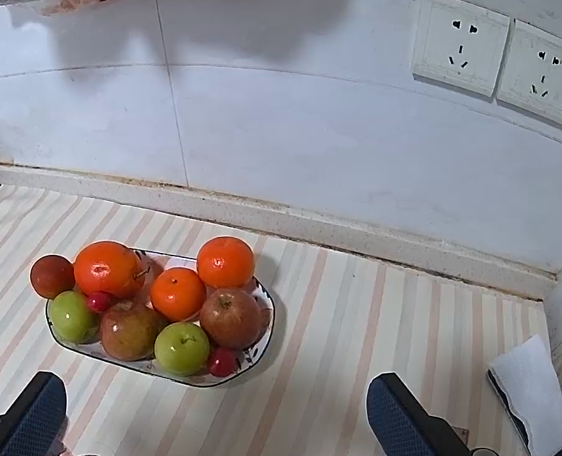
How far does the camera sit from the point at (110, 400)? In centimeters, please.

The camera is 34.7 cm from the point at (110, 400).

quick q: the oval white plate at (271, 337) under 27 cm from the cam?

No.

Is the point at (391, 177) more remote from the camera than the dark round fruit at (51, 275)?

Yes.

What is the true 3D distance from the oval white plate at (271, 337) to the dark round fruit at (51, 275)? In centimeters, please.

My estimate is 25.4 cm.

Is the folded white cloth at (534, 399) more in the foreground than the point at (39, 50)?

Yes.

